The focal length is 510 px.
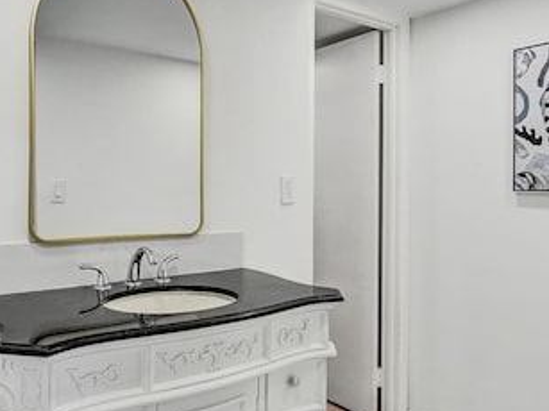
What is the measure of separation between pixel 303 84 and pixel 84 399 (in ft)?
5.41

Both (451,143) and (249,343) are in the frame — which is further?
(451,143)

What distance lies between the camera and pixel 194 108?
1.92 metres

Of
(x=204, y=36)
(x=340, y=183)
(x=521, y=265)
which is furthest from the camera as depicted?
(x=340, y=183)

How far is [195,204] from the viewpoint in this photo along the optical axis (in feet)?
6.35

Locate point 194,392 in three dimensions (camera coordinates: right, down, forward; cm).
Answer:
(-22, 48, 133)

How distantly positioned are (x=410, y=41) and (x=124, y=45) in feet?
5.81

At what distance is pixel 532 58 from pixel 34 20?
2103 millimetres

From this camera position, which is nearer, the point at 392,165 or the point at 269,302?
the point at 269,302

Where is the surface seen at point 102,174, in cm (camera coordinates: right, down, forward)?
(-60, -11, 169)

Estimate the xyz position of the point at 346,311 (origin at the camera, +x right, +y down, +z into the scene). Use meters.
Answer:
(0.38, 0.61, 3.12)

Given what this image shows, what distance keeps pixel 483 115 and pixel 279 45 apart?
1.07 metres

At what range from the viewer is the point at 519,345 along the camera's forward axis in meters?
2.59

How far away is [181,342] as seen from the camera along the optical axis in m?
1.33

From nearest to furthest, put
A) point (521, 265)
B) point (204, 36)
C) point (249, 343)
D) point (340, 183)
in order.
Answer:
point (249, 343), point (204, 36), point (521, 265), point (340, 183)

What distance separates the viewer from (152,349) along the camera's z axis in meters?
1.28

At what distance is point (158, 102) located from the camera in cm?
182

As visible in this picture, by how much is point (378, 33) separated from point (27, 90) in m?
2.02

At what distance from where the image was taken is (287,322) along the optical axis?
5.24 ft

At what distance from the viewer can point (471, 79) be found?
2.69 meters

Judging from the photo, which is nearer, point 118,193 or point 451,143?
point 118,193

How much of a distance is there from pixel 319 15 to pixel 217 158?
51.1 inches

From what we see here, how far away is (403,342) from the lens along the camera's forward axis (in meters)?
2.97
